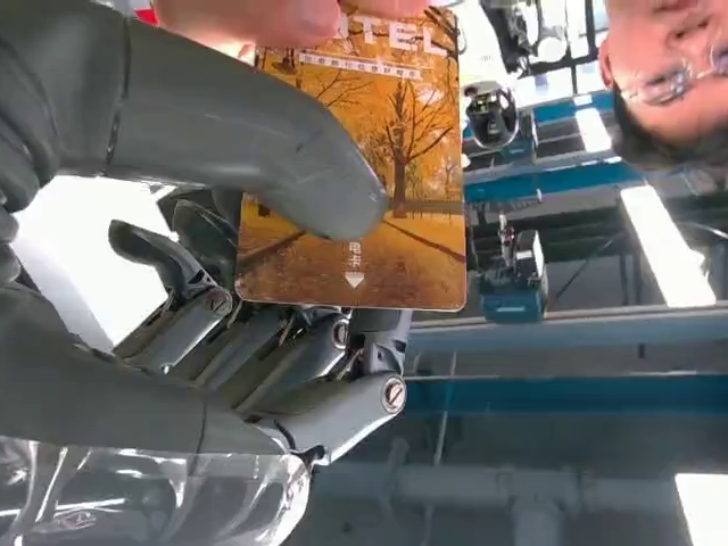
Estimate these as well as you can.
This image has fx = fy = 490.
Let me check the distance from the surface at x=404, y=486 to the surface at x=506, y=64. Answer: roughly 1.73 metres
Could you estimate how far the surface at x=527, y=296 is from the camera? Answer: roughly 2.11 metres
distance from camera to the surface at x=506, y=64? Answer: roughly 1.73 metres
